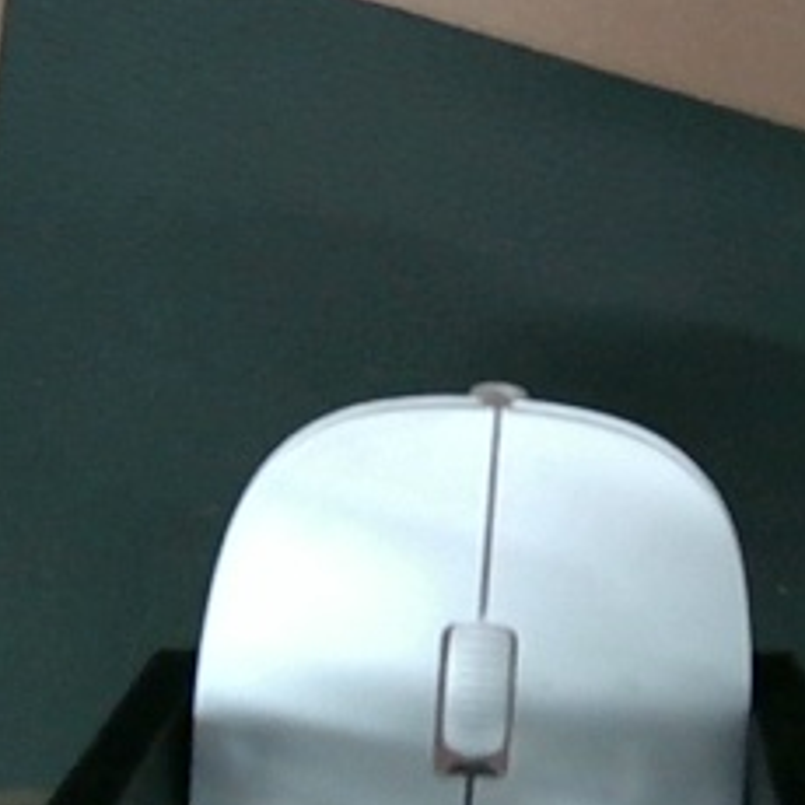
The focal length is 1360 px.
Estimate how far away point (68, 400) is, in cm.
20.6
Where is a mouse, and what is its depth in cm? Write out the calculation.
Location: (470, 656)
Endpoints: (196, 722), (742, 749)
Size in the image = sqrt((742 - 196)^2 + (749 - 722)^2) = 547 px
Physical size ≈ 5.4 cm
Depth = focal length * physical size / size in the image = 1360 * 5.4 / 547 = 13.4 cm
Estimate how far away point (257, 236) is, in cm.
19.4
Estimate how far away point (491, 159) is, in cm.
18.6
